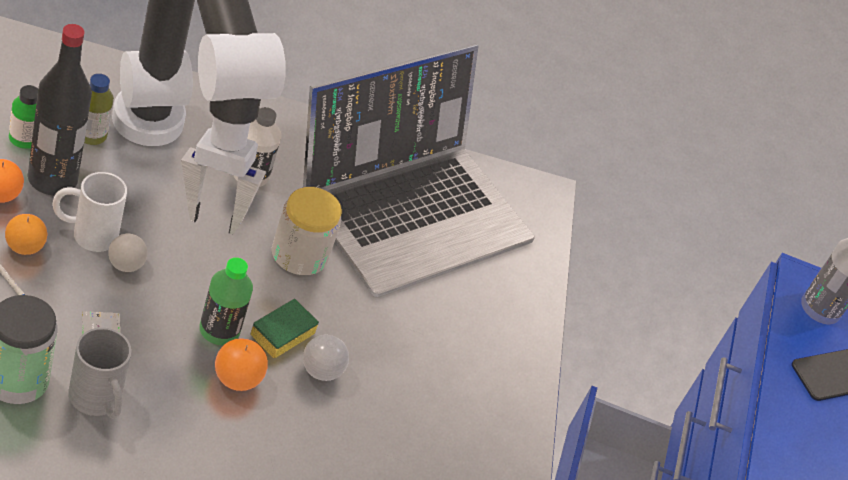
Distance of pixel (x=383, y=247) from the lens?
2.6 metres, roughly.
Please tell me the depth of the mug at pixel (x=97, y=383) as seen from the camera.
Close to 2.2 metres.
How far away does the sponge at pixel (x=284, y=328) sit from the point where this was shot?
The depth is 2.4 metres.
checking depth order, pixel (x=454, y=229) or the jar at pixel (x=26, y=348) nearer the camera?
The jar at pixel (x=26, y=348) is closer.
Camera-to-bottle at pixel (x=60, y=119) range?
It's 2.3 metres away.
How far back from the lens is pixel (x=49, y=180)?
2.4 metres from the camera.
